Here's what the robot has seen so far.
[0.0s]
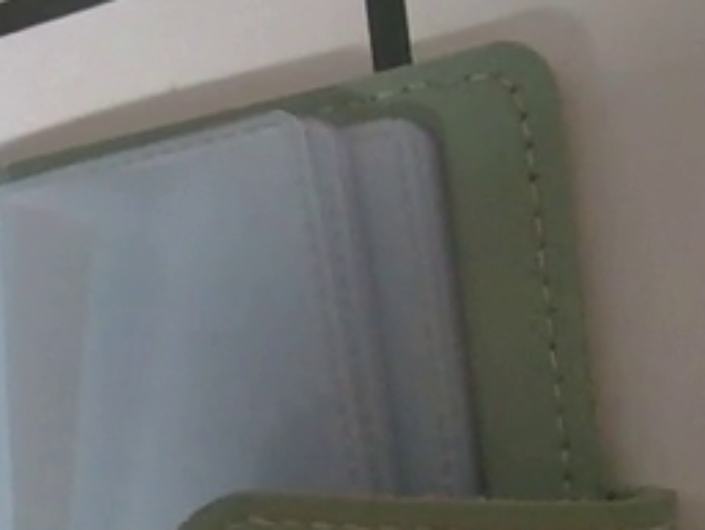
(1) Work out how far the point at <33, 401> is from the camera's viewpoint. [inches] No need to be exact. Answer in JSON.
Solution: {"estimate_in": 5}
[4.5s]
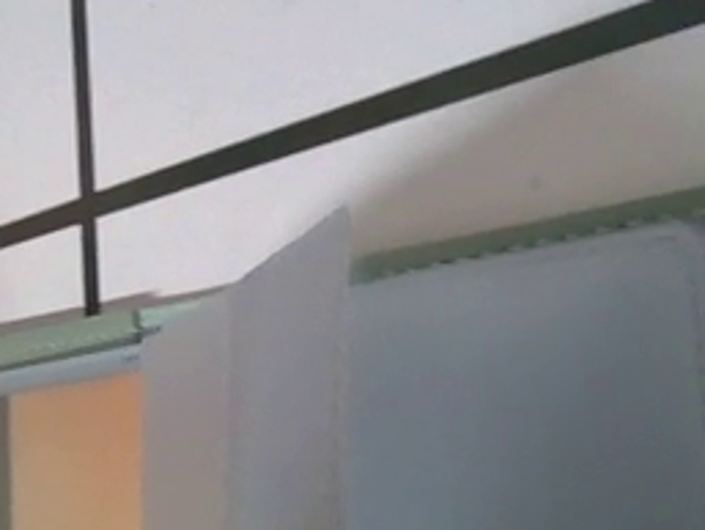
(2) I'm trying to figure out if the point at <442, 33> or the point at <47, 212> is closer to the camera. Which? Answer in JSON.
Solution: {"estimate": "point at <442, 33>"}
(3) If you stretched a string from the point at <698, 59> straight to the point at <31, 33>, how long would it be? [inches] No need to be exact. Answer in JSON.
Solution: {"estimate_in": 4}
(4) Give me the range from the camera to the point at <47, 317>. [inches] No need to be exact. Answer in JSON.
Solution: {"estimate_in": 7}
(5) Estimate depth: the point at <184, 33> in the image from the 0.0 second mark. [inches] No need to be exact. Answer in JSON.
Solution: {"estimate_in": 5}
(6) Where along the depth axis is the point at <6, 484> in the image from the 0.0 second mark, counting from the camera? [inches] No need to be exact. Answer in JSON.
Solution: {"estimate_in": 5}
